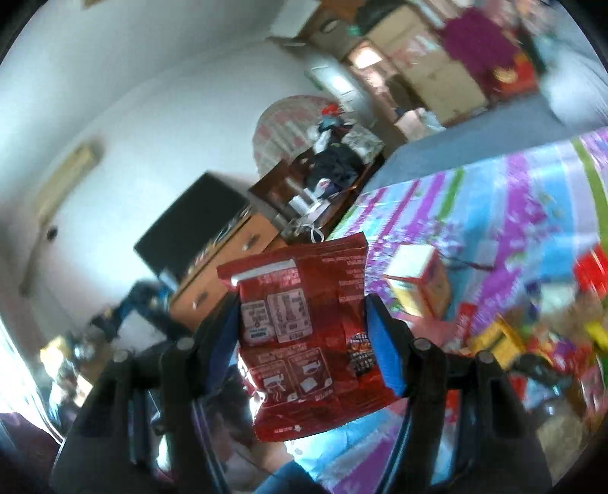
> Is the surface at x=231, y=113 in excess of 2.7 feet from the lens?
Yes
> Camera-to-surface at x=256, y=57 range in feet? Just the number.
7
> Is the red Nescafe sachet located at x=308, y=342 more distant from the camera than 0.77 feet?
No
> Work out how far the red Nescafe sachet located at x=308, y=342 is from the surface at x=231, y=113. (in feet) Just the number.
8
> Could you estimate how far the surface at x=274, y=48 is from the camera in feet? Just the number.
7
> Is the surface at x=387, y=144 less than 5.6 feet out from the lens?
No
